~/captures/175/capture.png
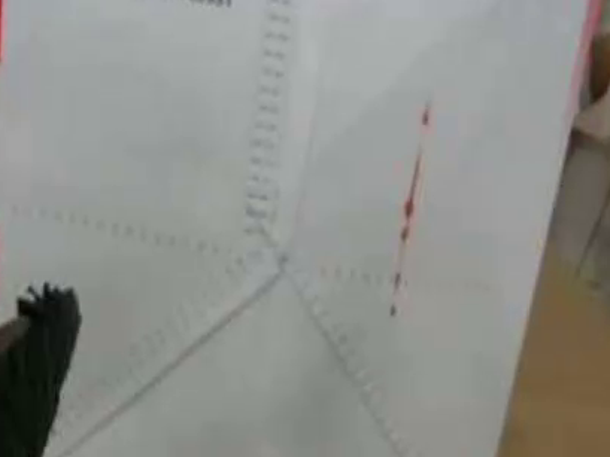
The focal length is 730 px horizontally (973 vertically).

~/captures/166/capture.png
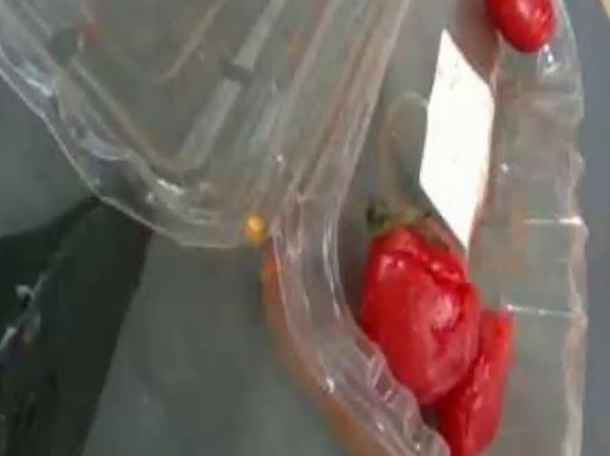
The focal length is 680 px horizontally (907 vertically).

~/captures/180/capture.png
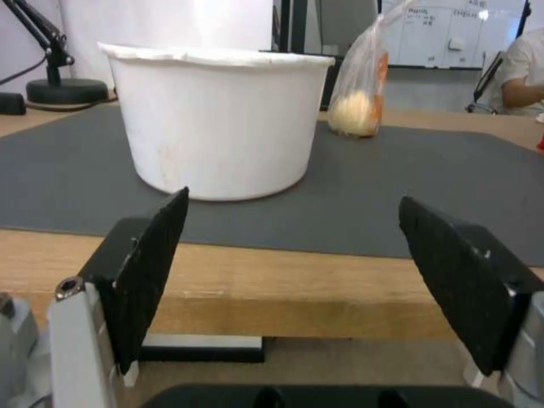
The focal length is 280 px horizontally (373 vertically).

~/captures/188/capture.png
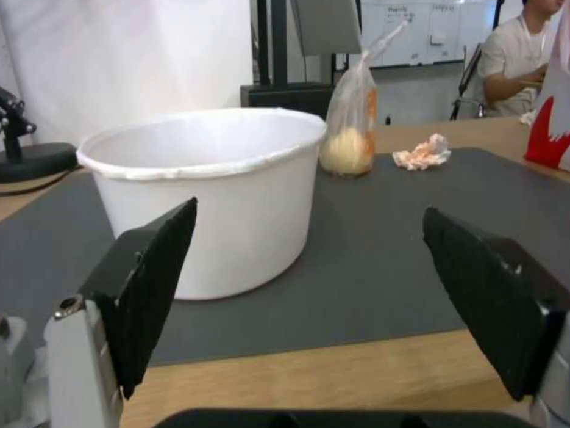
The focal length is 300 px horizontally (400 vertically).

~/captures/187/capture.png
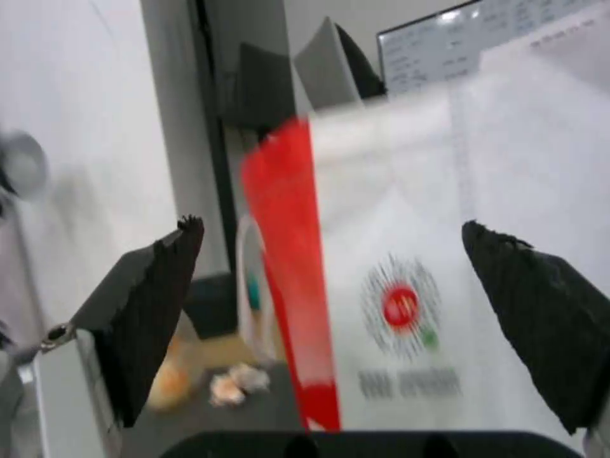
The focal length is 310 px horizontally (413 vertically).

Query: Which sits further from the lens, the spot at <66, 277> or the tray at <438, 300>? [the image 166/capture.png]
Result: The tray at <438, 300>
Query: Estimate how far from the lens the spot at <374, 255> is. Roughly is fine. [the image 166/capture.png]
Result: Roughly 170 millimeters
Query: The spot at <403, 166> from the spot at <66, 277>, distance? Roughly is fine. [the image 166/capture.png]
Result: Roughly 119 millimeters
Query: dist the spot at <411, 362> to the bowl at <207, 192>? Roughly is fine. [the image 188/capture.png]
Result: Roughly 157 millimeters
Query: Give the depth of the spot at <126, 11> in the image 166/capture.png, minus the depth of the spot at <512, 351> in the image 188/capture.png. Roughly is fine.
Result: 68 millimeters
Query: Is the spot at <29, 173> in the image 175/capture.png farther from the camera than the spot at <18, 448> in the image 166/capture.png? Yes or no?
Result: Yes
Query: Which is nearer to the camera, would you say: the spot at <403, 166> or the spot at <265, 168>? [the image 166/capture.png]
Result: The spot at <265, 168>
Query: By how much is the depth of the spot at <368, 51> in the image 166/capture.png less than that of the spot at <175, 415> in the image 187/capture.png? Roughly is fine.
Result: 330 millimeters
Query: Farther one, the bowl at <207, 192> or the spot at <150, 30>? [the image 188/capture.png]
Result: The spot at <150, 30>
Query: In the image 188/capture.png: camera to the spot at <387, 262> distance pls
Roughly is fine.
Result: Roughly 279 millimeters
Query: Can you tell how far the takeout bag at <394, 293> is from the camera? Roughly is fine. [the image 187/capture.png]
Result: Roughly 185 millimeters
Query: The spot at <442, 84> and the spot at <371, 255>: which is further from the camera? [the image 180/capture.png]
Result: The spot at <442, 84>
